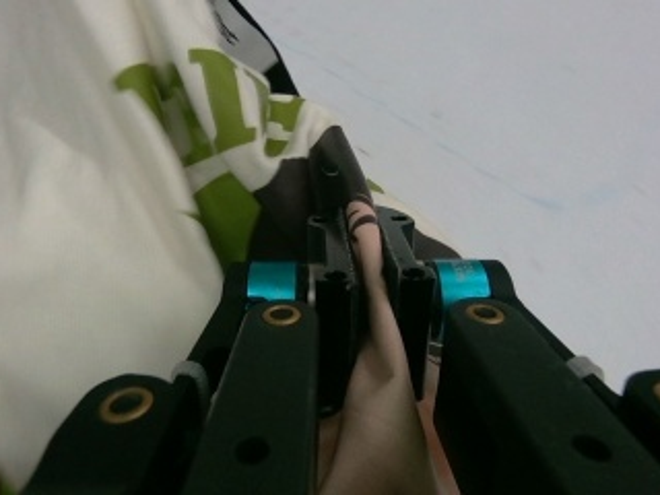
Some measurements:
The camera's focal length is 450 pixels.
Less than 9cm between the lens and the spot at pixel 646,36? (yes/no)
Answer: No
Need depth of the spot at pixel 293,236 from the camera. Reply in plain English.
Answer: 14.1cm from the camera.
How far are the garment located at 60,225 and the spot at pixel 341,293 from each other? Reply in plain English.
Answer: Approximately 12.8cm.
